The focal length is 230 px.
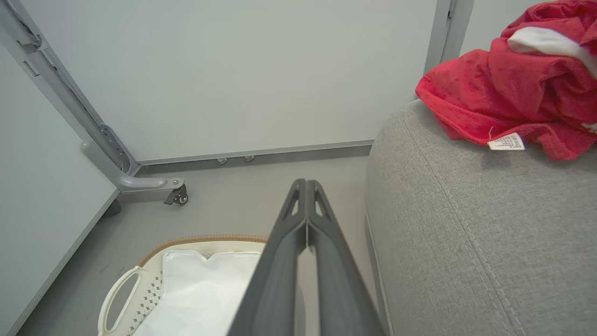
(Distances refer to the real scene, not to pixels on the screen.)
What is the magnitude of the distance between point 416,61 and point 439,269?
1.782ft

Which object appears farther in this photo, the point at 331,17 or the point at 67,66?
the point at 67,66

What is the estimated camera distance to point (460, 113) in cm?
25.0

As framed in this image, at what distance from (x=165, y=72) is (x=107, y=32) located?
15.1 centimetres

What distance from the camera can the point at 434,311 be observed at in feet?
0.660

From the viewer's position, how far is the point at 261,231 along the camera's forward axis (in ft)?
2.019

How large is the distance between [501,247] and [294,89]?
1.839 ft

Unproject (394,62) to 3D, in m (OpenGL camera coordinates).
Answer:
(0.245, 0.266, -0.578)

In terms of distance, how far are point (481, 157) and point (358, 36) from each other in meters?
0.434

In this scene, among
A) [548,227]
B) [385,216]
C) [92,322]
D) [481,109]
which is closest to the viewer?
[548,227]

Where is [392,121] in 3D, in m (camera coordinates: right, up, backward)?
(0.156, 0.076, -0.376)

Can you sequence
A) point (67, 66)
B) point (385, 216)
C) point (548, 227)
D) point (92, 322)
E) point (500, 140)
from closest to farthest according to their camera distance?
point (548, 227) → point (500, 140) → point (385, 216) → point (92, 322) → point (67, 66)

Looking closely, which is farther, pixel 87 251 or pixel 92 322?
pixel 87 251

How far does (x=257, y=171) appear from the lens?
80.4 cm

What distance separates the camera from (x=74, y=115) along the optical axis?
62.4cm

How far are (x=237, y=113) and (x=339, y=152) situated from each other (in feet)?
1.230

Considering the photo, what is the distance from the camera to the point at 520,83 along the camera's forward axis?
0.198m

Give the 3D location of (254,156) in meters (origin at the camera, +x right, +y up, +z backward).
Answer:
(-0.167, 0.041, -0.871)

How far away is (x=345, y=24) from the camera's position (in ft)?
1.729

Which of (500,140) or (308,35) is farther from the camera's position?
(308,35)

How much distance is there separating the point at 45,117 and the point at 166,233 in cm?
40.8

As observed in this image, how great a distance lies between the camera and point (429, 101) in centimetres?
28.6

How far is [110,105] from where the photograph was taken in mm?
667
